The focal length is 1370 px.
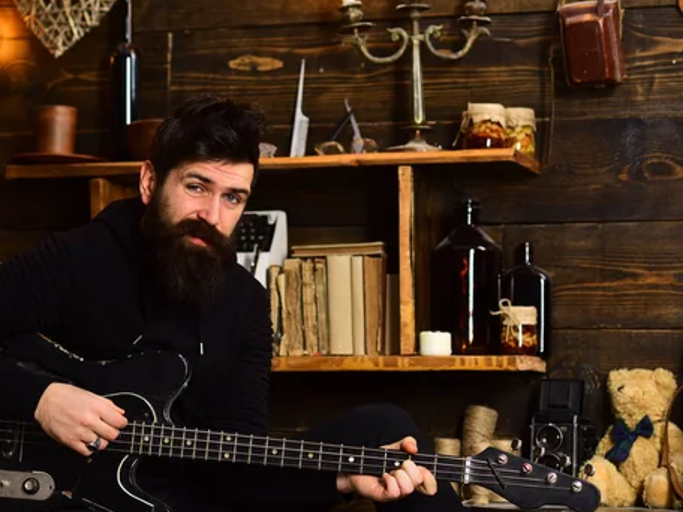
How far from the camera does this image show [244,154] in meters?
2.51

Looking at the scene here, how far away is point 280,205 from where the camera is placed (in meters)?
3.37

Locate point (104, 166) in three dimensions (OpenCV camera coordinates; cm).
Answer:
(-56, -21, 319)

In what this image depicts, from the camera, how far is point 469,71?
326cm

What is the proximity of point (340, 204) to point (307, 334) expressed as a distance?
390 millimetres

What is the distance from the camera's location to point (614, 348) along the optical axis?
3149mm

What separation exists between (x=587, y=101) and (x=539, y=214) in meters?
0.29

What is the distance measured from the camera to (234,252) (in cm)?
254

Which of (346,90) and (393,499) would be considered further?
(346,90)

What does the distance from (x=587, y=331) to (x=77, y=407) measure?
139 cm

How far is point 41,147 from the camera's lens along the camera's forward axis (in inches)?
129

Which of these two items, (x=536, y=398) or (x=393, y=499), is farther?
(x=536, y=398)

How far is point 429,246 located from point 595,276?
1.28ft

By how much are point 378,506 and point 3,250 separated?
1616mm

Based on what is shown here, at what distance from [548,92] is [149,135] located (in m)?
0.94

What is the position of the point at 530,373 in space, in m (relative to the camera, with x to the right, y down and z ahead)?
(0.44, 0.27, 3.19)

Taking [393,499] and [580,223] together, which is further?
[580,223]

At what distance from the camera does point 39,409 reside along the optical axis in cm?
220

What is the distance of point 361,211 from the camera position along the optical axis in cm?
331

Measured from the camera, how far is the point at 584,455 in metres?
3.00

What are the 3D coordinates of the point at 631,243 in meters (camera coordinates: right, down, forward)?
(0.67, -0.03, 3.16)
